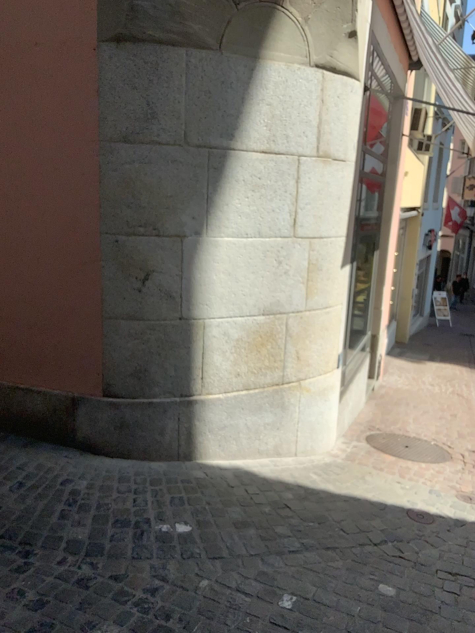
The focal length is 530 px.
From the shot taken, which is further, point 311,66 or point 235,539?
point 311,66

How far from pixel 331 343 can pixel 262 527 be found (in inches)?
60.4

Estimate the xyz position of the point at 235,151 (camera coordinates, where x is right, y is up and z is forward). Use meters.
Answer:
(-0.02, 0.97, 3.15)

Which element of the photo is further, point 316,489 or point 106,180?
point 316,489

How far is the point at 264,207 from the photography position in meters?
3.31

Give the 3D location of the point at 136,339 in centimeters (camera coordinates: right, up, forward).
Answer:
(-62, -15, 323)

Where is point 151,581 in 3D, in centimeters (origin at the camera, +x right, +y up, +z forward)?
(-39, -119, 238)

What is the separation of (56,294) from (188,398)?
1.03 meters

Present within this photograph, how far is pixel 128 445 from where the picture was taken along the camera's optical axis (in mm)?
3363

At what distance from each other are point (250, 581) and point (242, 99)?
2563mm

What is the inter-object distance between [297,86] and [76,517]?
9.07ft

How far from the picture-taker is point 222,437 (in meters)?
3.54

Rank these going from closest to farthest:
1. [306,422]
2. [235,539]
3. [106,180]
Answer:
1. [235,539]
2. [106,180]
3. [306,422]

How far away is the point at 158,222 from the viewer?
10.2 ft

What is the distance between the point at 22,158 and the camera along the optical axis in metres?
3.15

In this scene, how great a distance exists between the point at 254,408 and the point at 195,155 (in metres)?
1.68

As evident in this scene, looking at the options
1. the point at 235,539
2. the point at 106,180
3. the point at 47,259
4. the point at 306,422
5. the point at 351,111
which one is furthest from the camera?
the point at 306,422

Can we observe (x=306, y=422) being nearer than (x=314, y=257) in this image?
No

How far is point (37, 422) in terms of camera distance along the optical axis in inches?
137

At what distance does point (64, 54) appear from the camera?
2.95 m

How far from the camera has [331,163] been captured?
139 inches

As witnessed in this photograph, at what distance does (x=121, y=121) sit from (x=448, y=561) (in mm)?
2935

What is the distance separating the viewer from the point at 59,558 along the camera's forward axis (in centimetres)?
249
